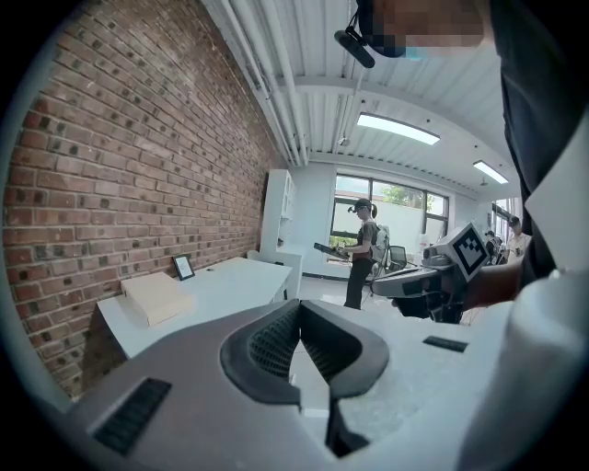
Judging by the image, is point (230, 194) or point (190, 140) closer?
point (190, 140)

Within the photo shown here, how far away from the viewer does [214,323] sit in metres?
0.07

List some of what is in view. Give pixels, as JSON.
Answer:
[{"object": "person", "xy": [361, 251]}]

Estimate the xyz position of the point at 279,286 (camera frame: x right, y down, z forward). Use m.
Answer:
(-0.115, 0.353, 0.884)

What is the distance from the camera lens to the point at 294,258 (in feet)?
6.15

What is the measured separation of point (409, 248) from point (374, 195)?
5.895ft

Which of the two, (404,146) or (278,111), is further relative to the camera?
(404,146)

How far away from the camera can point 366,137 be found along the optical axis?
2.14 m

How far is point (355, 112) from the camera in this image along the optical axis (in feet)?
5.17

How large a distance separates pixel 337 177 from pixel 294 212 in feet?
4.73

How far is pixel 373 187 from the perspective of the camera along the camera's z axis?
3.25m

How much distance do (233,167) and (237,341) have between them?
4.627 feet

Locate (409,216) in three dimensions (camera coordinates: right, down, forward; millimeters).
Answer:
(3106, -464, 3174)

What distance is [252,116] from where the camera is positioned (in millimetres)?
1236

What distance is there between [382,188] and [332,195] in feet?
4.79

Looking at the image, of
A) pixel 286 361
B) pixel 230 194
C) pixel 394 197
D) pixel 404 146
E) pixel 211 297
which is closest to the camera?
pixel 286 361

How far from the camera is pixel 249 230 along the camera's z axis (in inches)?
67.20

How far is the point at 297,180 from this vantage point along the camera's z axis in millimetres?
3139
